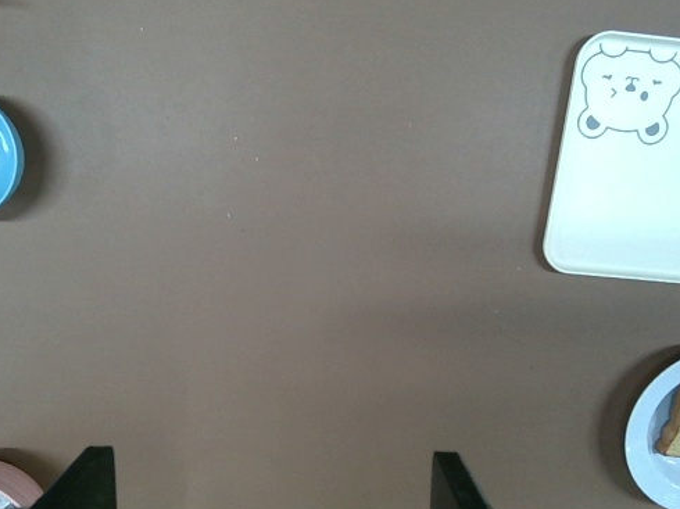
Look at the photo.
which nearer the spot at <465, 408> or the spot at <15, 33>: the spot at <15, 33>
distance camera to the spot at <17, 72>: 56.4 cm
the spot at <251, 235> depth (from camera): 61.3 cm
